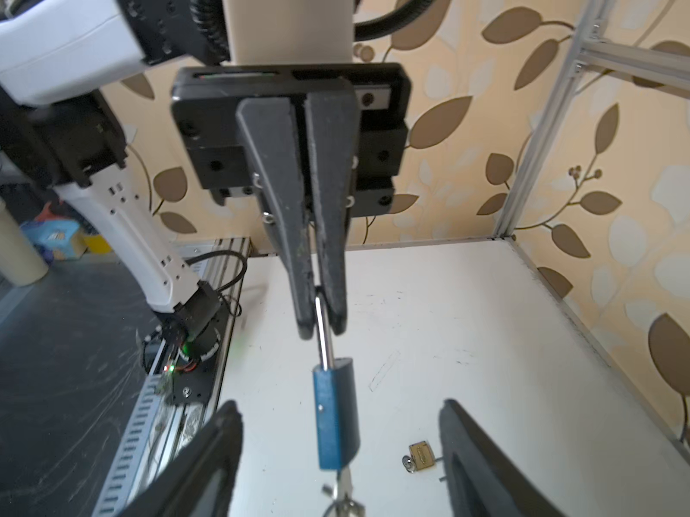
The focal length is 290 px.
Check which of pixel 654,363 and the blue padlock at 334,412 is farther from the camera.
Pixel 654,363 is deeper.

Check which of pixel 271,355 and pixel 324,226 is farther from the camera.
Pixel 271,355 is deeper.

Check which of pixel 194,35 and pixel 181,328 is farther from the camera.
Pixel 181,328 is deeper.

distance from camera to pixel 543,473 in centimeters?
Roughly 43 cm from the viewpoint.

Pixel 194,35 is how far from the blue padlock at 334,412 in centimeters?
Straight line: 21 cm.

